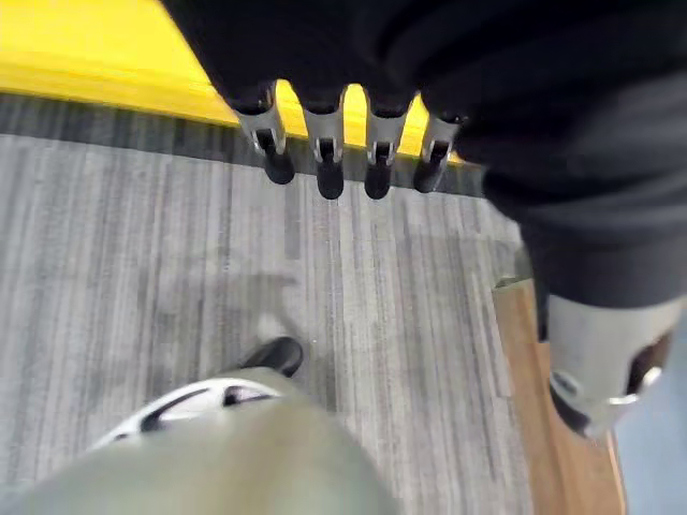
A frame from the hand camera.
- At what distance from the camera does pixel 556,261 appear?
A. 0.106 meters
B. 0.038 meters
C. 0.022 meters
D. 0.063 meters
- D
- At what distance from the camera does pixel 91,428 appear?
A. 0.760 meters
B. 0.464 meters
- B
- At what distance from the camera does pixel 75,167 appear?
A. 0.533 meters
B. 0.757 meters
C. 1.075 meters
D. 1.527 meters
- A
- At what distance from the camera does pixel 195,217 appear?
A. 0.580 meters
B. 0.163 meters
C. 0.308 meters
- A
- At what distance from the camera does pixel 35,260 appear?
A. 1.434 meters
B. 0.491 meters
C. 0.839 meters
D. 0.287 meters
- B
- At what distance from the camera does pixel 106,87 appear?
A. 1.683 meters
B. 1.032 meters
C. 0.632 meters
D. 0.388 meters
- D
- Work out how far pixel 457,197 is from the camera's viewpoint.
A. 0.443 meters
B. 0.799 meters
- B
